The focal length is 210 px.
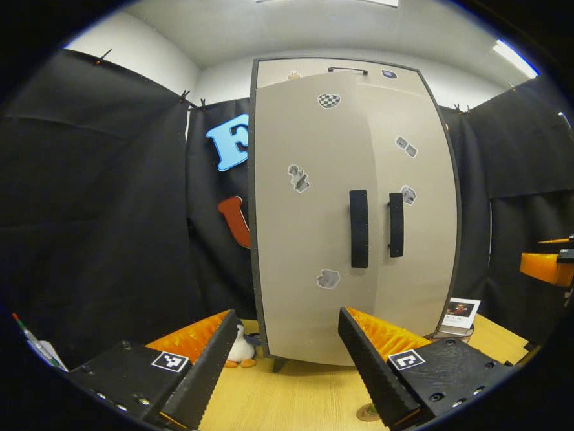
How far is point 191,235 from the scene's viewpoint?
114.2 centimetres

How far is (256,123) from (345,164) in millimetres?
233

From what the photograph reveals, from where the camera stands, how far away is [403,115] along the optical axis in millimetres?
368

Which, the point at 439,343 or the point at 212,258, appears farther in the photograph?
the point at 212,258

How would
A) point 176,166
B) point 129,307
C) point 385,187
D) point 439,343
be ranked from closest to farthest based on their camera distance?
point 439,343 < point 385,187 < point 129,307 < point 176,166

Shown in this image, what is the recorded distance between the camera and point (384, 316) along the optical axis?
36.4 centimetres

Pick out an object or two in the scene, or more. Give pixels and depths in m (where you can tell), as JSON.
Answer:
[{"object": "tall beige cabinet", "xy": [353, 211]}, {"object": "coaster", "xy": [367, 413]}, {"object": "toy penguin", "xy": [242, 350], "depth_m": 0.600}, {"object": "photo card", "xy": [459, 312]}]

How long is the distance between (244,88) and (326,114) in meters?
1.565

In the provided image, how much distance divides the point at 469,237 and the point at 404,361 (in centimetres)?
109.3

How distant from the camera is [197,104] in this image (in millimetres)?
1091

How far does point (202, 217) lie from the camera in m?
1.138

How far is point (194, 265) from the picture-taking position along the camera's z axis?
116.3 centimetres

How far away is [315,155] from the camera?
39.3 cm

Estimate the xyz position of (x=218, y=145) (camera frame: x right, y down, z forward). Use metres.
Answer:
(-0.398, -0.461, 1.114)

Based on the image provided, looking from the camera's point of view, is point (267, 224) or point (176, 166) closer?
point (267, 224)

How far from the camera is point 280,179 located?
418mm

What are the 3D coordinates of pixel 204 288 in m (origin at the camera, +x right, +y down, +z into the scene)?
(-0.525, 0.517, 1.178)

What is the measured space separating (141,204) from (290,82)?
0.808 m
